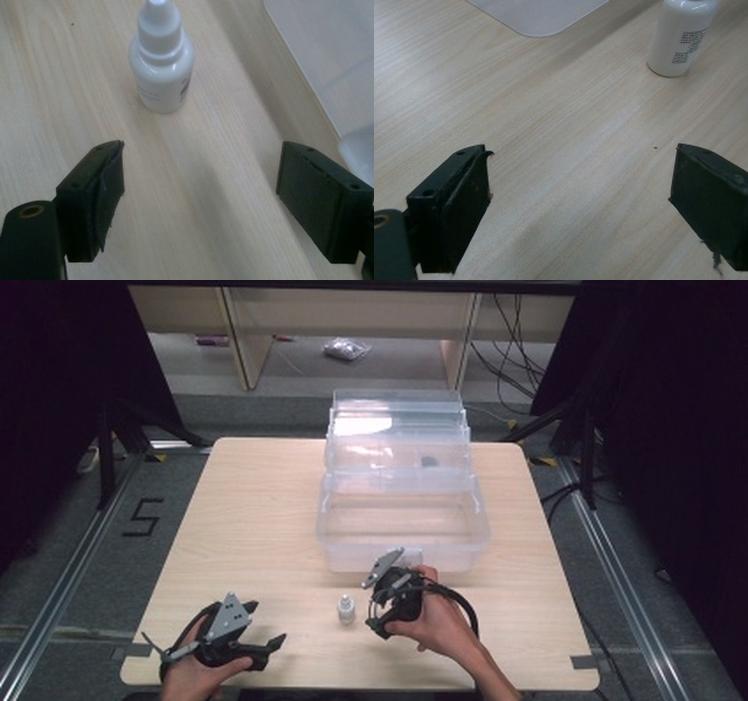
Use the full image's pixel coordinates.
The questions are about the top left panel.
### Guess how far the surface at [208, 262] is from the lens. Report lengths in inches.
about 5.8 inches

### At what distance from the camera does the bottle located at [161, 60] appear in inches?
about 4.4 inches

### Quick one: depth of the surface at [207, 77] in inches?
about 6.6 inches

